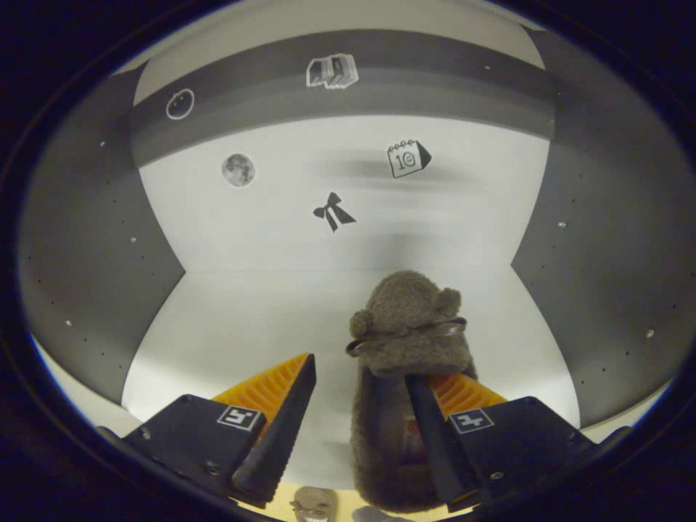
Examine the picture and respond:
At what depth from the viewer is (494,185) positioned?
0.200 m

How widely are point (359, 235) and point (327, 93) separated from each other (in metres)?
0.176

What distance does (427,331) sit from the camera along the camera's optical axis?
12.0 cm

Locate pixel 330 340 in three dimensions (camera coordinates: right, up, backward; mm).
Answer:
(-19, -92, -223)

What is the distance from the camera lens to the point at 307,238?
0.260 m

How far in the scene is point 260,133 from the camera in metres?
0.178

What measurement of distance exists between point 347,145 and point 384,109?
0.172 ft

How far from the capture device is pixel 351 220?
0.797 feet

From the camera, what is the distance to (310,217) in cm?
24.1

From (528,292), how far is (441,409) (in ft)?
0.811

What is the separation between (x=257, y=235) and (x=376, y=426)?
0.245m

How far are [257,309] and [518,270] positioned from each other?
34.8cm

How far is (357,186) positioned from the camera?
0.217 m

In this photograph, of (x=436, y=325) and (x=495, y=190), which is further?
(x=495, y=190)

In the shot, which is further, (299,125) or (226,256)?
(226,256)

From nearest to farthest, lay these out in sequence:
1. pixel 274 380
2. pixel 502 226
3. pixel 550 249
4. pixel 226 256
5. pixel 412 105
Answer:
pixel 274 380 → pixel 412 105 → pixel 550 249 → pixel 502 226 → pixel 226 256

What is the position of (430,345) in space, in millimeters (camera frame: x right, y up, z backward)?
(43, -51, -110)

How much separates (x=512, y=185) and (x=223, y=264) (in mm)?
377

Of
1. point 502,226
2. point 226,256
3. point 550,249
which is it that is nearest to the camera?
point 550,249

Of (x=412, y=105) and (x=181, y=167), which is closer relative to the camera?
(x=412, y=105)

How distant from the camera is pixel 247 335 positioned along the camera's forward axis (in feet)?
0.758

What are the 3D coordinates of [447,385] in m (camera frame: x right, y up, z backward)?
(0.050, -0.073, -0.095)

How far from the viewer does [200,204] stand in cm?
22.5
